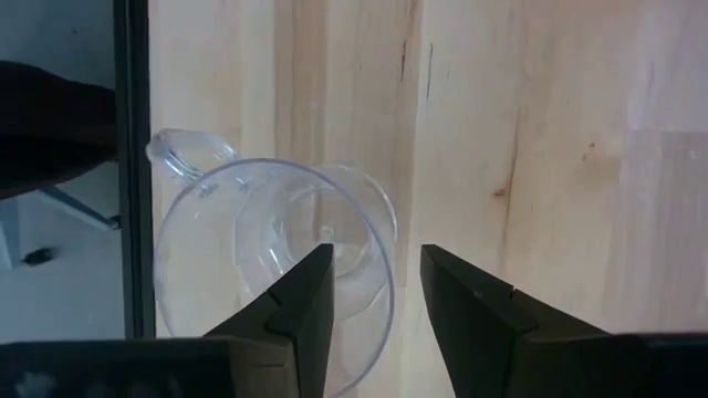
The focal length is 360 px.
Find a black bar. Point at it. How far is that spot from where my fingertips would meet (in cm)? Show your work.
Where the fingertips would meet: at (388, 260), depth ≈ 10.9 cm
Black bar: at (124, 17), depth ≈ 18.8 cm
Forward = object depth - fingertip depth = 18.8 - 10.9 = 7.9 cm
Right of the fingertips ≈ -13.1 cm
Down from the fingertips ≈ -11.4 cm
Straight-line distance = sqrt(forward^2 + right^2 + down^2) = sqrt(7.9^2 + (-13.1)^2 + (-11.4)^2) = 19.1 cm
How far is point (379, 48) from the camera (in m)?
0.169
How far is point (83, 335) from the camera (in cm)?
115.2
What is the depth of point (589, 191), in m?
0.161
